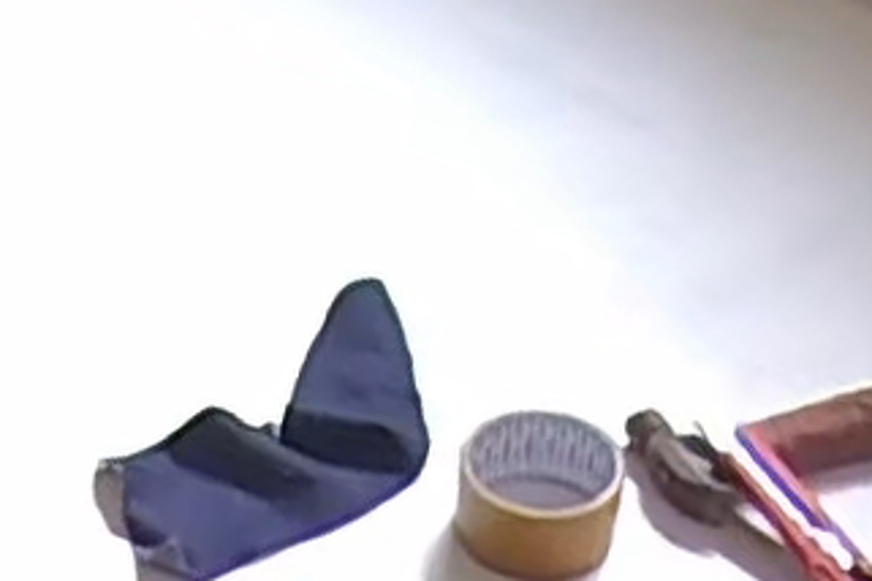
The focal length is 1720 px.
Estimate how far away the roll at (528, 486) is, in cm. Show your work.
Edge pixels: (538, 410), (538, 580)
Real size ~ 9.2 cm
Size in pixels = 580 - 410 = 170 px
Distance from the camera = focal length * real size / size in pixels = 1720 * 9.2 / 170 = 93.1 cm
